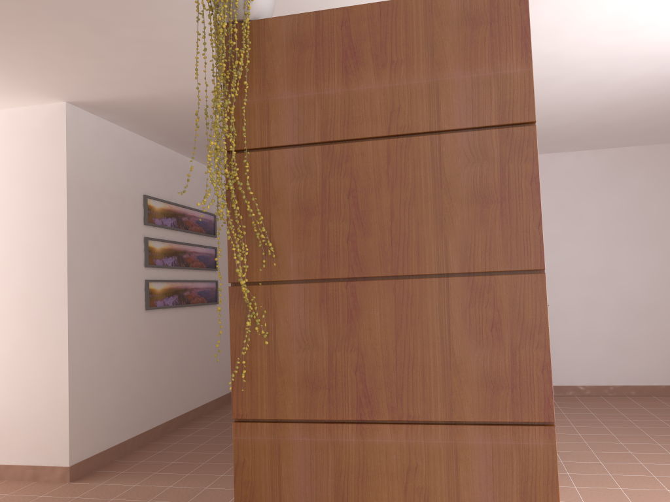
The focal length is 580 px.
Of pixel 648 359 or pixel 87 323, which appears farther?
pixel 648 359

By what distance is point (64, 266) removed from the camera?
3.82 metres

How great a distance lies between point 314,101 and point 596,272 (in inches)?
199

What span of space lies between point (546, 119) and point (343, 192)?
3677mm

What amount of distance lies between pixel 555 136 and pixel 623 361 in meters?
2.37

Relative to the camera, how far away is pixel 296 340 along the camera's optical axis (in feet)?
5.50

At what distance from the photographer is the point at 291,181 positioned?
5.60ft

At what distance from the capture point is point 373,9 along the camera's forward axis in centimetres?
168

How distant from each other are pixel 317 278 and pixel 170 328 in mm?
3752

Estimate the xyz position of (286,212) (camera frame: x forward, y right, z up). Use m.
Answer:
(1.70, -0.14, 0.11)

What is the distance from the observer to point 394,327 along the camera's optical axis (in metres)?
1.62

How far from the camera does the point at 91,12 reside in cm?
269

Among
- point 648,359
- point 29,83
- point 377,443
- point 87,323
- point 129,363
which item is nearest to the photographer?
point 377,443

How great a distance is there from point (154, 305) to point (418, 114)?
374cm

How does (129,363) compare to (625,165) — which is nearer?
(129,363)

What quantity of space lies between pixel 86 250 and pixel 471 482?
329 cm

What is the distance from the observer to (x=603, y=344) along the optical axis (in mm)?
5850

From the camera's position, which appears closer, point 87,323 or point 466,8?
point 466,8

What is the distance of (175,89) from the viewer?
3735 mm

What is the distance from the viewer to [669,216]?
228 inches

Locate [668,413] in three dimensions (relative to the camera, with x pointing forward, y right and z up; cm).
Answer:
(495, 285, -139)

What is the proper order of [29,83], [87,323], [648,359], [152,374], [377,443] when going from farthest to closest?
[648,359], [152,374], [87,323], [29,83], [377,443]

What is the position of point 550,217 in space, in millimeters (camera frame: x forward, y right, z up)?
(6026, 2239, 343)
